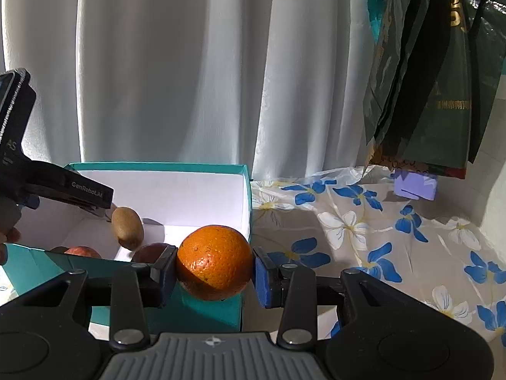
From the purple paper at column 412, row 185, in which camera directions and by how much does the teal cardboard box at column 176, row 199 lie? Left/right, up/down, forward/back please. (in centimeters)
38.0 left, 2.1 down, 4.6 forward

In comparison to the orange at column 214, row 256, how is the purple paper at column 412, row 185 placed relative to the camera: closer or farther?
farther

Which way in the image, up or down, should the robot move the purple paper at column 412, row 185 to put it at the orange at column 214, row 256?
down

